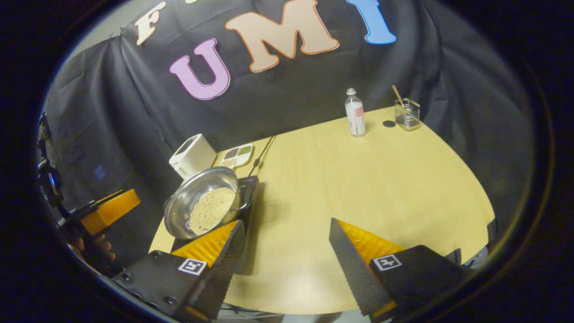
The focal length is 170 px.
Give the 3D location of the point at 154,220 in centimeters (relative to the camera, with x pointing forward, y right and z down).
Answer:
(65.9, -75.1, 39.3)

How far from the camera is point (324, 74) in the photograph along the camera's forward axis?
1.770 ft

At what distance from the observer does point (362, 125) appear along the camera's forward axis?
52.2 centimetres

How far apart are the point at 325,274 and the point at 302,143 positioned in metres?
0.513

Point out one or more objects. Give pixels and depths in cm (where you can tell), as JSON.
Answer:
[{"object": "wooden table", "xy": [366, 188], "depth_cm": 38.7}, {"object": "cooktop", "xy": [251, 196]}, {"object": "stick", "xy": [398, 95], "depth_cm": 47.7}, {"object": "small bottle", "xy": [355, 113], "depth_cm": 49.2}, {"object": "pot", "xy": [196, 198], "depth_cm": 46.0}]

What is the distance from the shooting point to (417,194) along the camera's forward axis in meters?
0.308

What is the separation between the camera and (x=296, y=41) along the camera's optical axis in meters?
0.442

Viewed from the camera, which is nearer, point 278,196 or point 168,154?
point 278,196

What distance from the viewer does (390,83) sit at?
534 mm

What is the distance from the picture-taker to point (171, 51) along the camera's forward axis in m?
0.413

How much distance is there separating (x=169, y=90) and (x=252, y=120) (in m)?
0.449

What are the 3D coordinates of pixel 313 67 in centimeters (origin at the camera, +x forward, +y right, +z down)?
(51.9, 10.0, -39.8)

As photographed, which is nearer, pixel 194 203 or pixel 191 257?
pixel 191 257

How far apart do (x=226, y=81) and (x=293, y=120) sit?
35.0cm

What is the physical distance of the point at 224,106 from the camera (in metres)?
0.639

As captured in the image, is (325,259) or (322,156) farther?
(322,156)

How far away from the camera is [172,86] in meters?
0.542

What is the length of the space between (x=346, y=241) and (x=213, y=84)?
716mm
